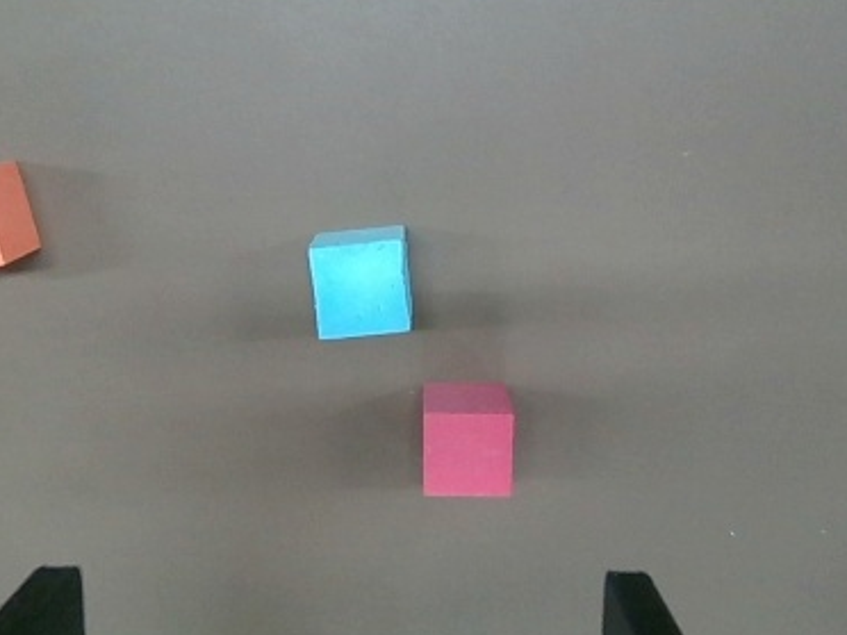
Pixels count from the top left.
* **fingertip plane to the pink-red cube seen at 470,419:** 15.7 in
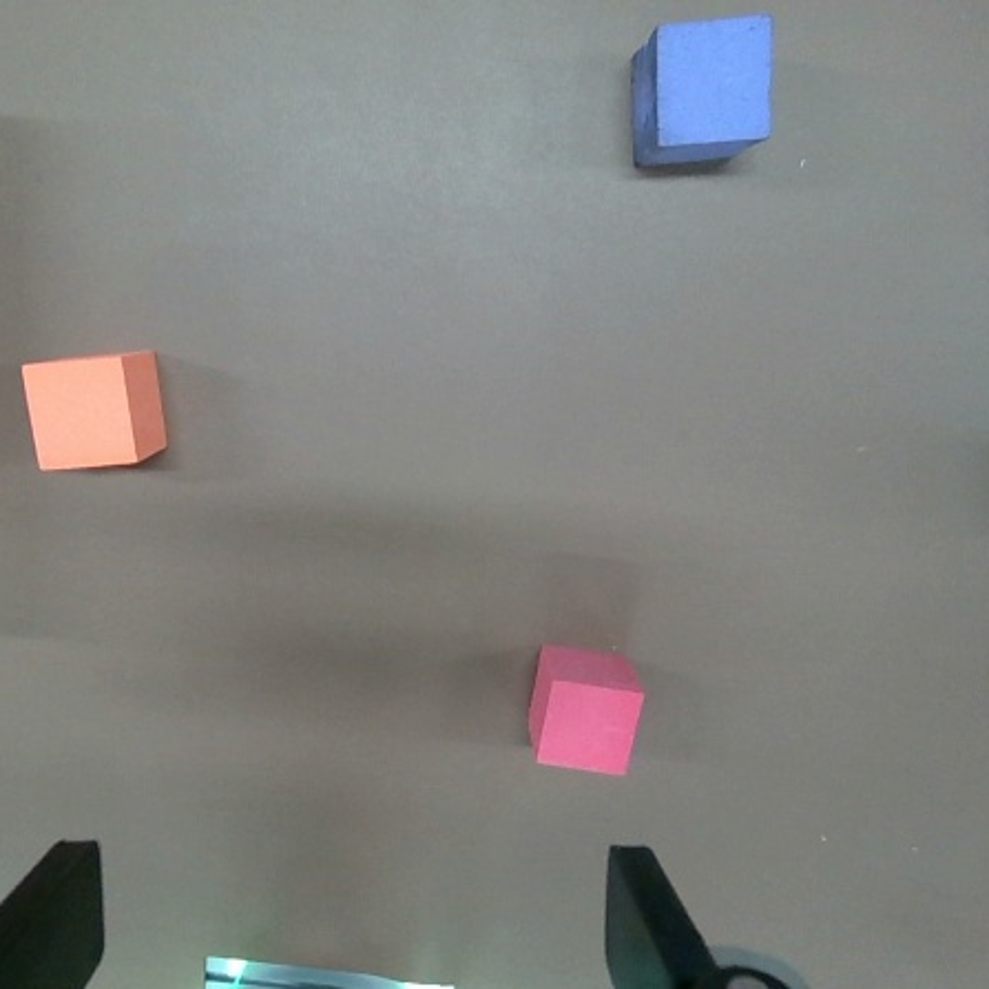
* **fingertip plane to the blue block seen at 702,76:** 11.8 in
